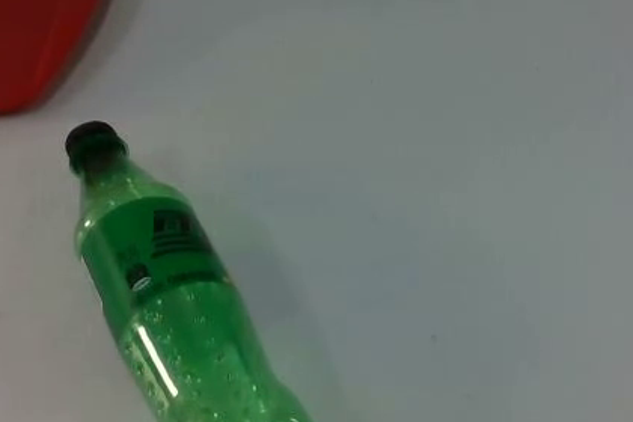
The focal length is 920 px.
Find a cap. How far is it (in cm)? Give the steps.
Location: (91, 140)
Endpoints: (66, 153), (117, 133)
Size in the image = sqrt((117 - 66)^2 + (153 - 133)^2) = 55 px
Actual size ≈ 2.9 cm
Distance from the camera = focal length * actual size / size in the image = 920 * 2.9 / 55 = 48.5 cm
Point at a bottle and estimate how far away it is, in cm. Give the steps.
Location: (175, 311)
Endpoints: (118, 343), (230, 280)
Size in the image = sqrt((230 - 118)^2 + (343 - 280)^2) = 129 px
Actual size ≈ 5.6 cm
Distance from the camera = focal length * actual size / size in the image = 920 * 5.6 / 129 = 39.9 cm
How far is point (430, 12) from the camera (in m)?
0.626
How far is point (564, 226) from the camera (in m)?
0.505
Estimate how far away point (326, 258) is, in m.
0.494
